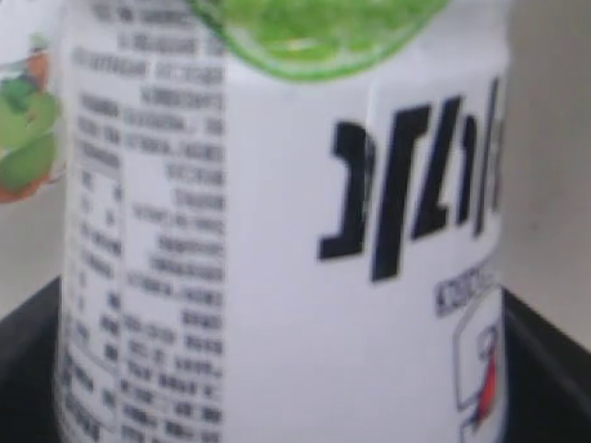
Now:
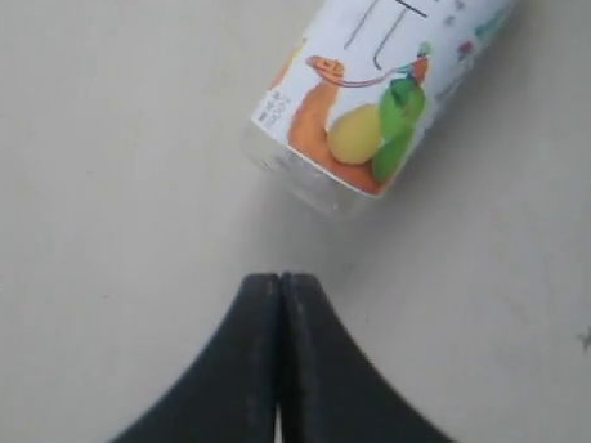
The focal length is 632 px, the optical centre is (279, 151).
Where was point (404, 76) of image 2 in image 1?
[18, 76]
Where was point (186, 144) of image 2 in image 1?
out of view
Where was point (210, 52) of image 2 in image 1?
out of view
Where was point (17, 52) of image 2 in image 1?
out of view
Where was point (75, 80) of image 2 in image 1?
out of view
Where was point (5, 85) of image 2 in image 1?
out of view
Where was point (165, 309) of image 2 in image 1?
out of view
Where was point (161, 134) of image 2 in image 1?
out of view
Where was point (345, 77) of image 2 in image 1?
out of view
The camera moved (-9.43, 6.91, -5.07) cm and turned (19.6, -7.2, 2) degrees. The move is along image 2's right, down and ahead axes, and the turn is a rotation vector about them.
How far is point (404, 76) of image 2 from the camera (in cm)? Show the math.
Match in image 1: (18, 76)
Lens distortion: small
Without the rotation = (18, 76) rotated by (-19.6, 7.2, -2) degrees = (105, 301)
Shift in x = 105 - 404 = -299 px
Pixels from centre = 105 - 279 = -174 px
Depth = (focal length · move right - pixels from centre · move ahead) / shift = (632 · (-9.43) - (-174) · (-5.07)) / (-299) = (-5959.76 - 882.18) / (-299) = -6841.94 / (-299) = 22.9 cm
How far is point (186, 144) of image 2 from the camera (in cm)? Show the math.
Match in image 1: out of view, so can't triangulate
Depth by eye ≈ 32.6 cm
